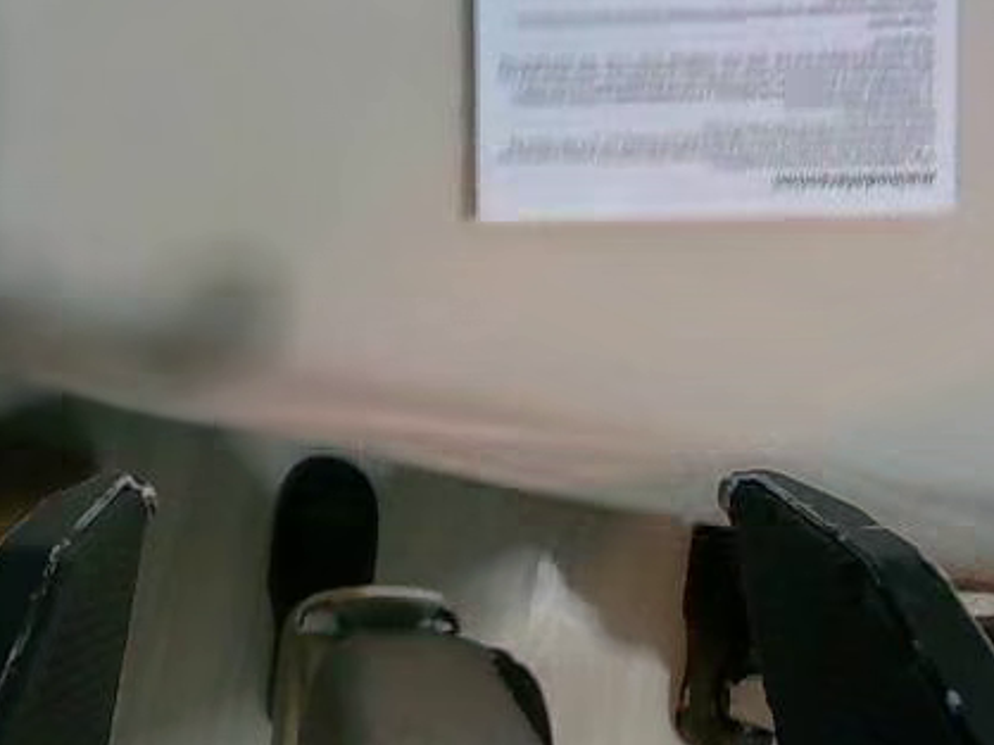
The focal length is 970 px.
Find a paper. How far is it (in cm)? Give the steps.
Pixel: (716, 20)
Endpoints: (479, 30), (954, 30)
Size in pixels = 954 − 479 = 475 px
Actual size ≈ 10.0 cm
Distance from the camera = focal length × actual size / size in pixels = 970 × 10.0 / 475 = 20.4 cm
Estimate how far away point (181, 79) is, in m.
0.203
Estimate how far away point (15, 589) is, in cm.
7.9
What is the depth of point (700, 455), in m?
0.207
